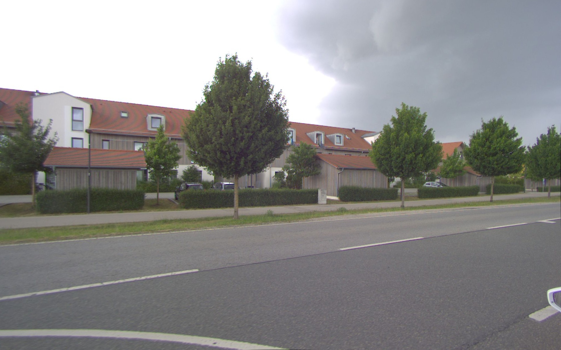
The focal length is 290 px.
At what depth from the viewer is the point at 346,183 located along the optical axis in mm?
24630

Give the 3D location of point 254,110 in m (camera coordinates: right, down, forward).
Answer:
(-1.14, -2.61, 11.75)

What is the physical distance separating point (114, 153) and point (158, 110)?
18.4m

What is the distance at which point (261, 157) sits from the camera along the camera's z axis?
13.1 m

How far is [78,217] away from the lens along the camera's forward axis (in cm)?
1308

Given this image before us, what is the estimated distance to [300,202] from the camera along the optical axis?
21196 mm

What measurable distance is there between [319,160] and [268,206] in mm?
10980

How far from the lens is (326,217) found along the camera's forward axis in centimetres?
1159

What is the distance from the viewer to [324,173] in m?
27.2

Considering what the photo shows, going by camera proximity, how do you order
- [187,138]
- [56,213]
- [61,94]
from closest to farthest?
[187,138] < [56,213] < [61,94]

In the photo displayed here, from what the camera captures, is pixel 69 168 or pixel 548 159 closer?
pixel 69 168

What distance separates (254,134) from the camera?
38.8ft

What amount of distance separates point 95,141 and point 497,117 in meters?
37.8

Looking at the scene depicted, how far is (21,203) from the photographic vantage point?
19.0 meters

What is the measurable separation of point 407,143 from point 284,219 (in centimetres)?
1097

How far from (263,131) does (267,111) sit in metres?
1.39

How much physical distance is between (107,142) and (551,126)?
47.6 m

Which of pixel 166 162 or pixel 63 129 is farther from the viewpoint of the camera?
pixel 63 129

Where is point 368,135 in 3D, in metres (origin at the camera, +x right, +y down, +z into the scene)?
(14.57, -6.92, 49.15)

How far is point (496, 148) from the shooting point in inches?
949

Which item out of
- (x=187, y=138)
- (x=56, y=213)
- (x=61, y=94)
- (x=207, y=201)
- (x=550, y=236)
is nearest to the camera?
(x=550, y=236)

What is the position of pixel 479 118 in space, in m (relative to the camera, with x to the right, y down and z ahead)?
(17.66, -5.05, 25.89)

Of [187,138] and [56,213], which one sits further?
[56,213]
